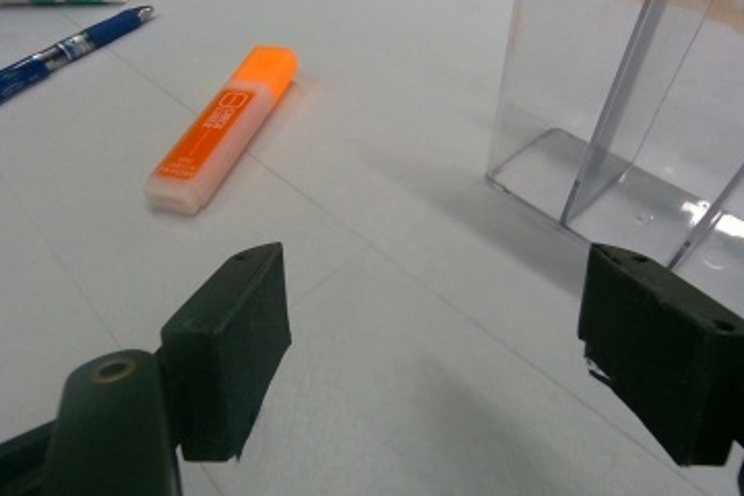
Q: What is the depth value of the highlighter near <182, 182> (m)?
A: That's 0.187 m.
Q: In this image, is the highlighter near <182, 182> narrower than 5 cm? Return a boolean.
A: true
